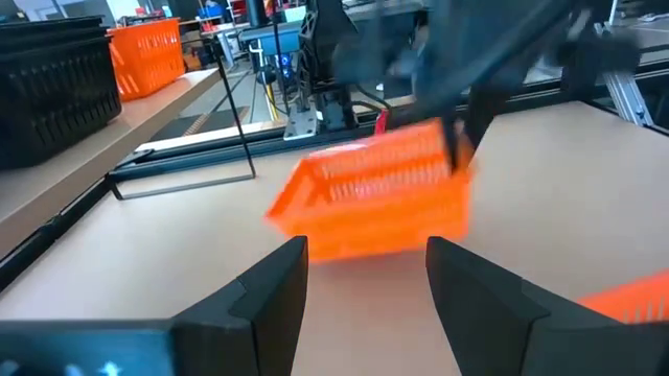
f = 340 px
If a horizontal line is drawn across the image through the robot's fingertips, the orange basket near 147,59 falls above it.
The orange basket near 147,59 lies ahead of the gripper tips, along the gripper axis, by 0.24 m.
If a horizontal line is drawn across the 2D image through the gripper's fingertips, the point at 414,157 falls above it.
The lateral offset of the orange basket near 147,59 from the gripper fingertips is 0.19 m left.
